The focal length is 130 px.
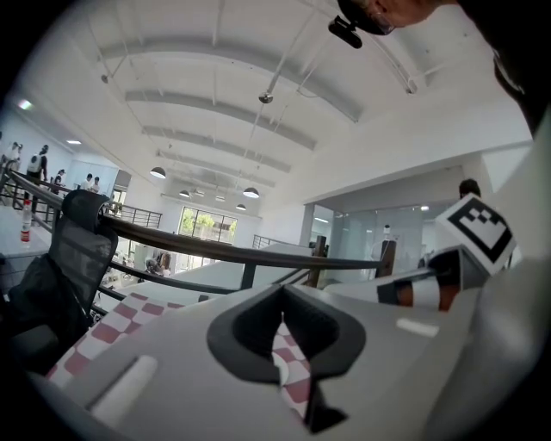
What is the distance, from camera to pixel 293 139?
3040 millimetres

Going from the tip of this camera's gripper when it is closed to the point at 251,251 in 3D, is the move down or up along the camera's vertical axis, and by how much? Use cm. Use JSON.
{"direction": "down", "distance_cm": 10.5}

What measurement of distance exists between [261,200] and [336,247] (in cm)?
397.2

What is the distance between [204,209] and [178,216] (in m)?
1.28

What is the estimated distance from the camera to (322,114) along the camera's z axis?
2.26m

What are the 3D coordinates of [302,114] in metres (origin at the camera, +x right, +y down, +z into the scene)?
(0.522, -2.330, 2.380)

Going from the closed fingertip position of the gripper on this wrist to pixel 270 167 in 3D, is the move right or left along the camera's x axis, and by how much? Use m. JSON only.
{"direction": "left", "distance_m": 0.289}

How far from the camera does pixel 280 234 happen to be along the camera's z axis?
4630 millimetres

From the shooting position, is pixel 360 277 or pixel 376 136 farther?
pixel 360 277

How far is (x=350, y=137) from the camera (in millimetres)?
2144

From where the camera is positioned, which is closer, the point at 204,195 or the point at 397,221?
the point at 397,221

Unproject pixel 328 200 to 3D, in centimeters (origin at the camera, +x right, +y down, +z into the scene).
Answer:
(135.9, -56.7, 342.1)

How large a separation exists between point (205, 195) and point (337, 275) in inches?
242.42

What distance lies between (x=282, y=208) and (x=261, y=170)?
5.336 feet

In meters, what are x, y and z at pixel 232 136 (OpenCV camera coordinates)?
(-1.359, -2.459, 3.291)

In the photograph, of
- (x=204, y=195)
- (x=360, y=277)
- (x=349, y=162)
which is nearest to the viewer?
(x=349, y=162)

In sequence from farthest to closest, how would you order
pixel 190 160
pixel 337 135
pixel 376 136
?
1. pixel 190 160
2. pixel 337 135
3. pixel 376 136

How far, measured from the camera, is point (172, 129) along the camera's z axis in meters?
2.81

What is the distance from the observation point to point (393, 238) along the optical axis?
9.229 feet

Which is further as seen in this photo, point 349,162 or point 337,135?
point 337,135

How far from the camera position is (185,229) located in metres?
4.87

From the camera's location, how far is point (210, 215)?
17.076 feet

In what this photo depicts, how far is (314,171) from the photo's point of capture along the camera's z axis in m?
3.18

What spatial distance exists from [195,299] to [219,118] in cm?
388.9

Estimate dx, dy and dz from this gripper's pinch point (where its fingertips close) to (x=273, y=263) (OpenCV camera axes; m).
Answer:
(-0.037, 0.181, 0.578)

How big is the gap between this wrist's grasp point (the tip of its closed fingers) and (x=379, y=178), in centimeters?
220.4

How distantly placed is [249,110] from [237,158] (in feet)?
6.01
